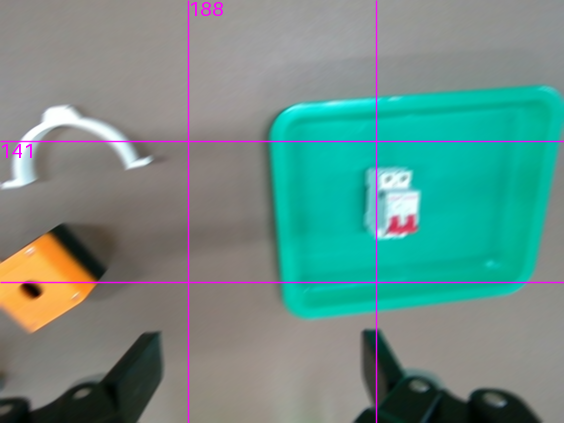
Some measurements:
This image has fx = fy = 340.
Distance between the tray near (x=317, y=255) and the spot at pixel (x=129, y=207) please It comes to 23.4 centimetres.
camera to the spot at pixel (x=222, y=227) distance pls The spot at pixel (x=222, y=227) sits about 41.2 centimetres away.
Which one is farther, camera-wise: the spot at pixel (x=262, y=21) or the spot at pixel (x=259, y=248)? Looks like the spot at pixel (x=259, y=248).
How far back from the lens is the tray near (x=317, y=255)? 43.5 centimetres from the camera.
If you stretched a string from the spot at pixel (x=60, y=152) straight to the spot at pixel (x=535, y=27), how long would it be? Looks like 53.4 centimetres.
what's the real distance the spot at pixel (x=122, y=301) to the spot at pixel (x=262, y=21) Straight line: 36.9 centimetres.
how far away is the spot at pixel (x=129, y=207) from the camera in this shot It's about 39.3 centimetres away.
